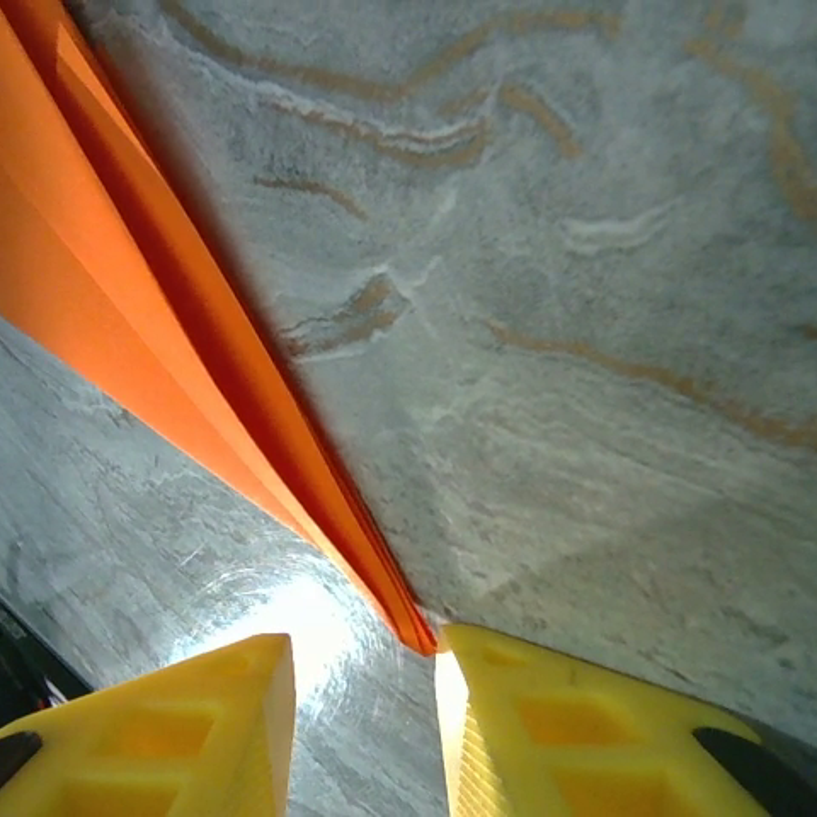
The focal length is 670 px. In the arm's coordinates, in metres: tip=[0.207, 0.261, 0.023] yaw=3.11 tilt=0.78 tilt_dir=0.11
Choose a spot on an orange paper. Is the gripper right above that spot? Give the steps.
Orange paper: at (91, 256)
Spot straight below the gripper: (404, 628)
Gap right in the picture ≈ -0.071 m
Gap up in the picture ≈ 0.042 m
Picture right, in the arm's axes = (cos(yaw), sin(yaw)) = (cos(3.11), sin(3.11)) = (-1.000, 0.032)
Picture up, in the arm's axes = (-sin(yaw), cos(yaw)) = (-0.032, -1.000)
Move = gap right · picture right + gap up · picture up = -0.071 · (-1.000, 0.032) + 0.042 · (-0.032, -1.000) = (0.070, -0.044) m
Target = tip + move = (0.207, 0.261) + (0.070, -0.044) = (0.277, 0.217) m
Length of the move = √(0.070² + (-0.044)²) = 0.083 m
Lined up (within 0.02 m)? 0.083 ≥ 0.02, so no
